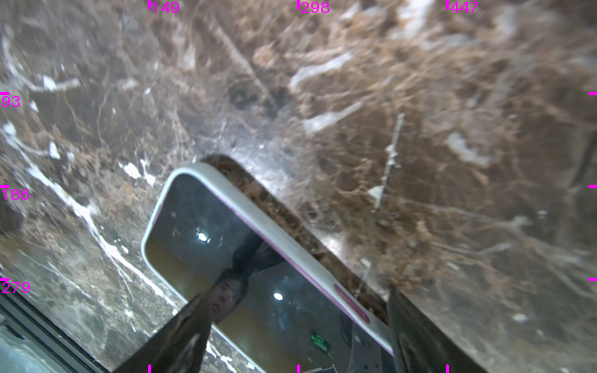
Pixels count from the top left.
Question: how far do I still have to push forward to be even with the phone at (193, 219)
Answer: 1.1 inches

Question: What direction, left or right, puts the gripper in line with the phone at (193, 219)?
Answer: Left

